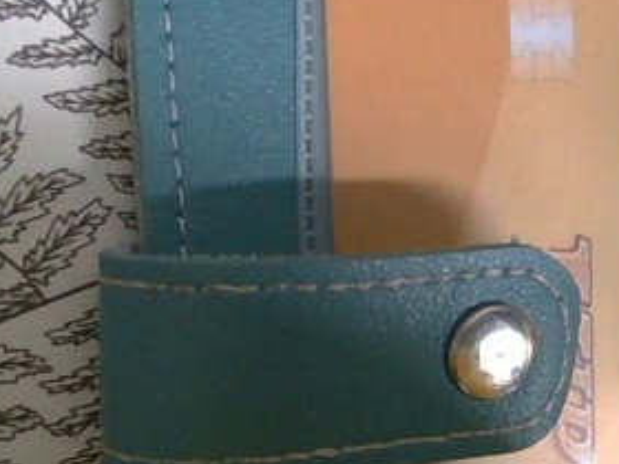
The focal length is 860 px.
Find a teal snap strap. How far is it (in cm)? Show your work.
Location: (295, 356)
Edges: (100, 370), (575, 367)
Size in pixels = √((575 − 100)² + (370 − 367)²) = 475 px
True size ≈ 4.6 cm
Distance = focal length × true size / size in pixels = 860 × 4.6 / 475 = 8.3 cm
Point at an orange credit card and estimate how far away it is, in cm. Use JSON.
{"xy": [516, 111], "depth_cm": 10.0}
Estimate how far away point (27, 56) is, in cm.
8.4
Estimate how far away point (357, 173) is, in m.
0.09
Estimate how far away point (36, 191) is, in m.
0.08
